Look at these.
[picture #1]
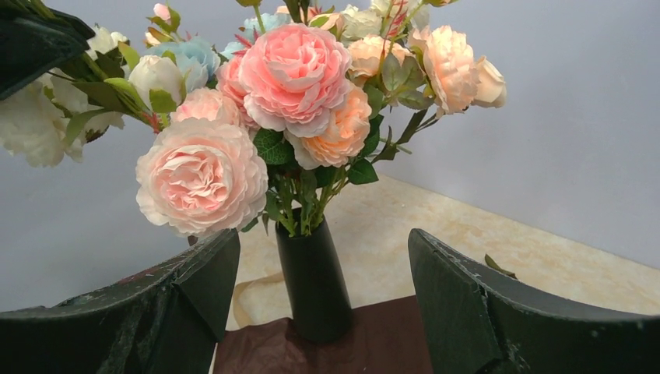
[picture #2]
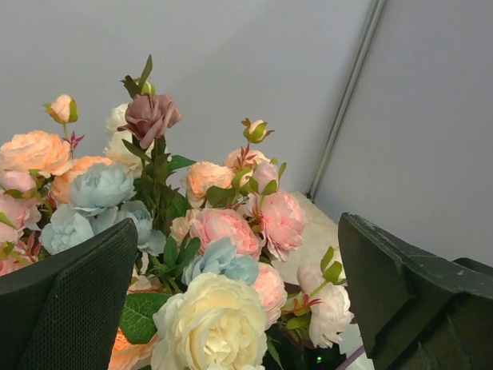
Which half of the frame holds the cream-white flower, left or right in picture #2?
right
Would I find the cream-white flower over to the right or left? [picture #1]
left
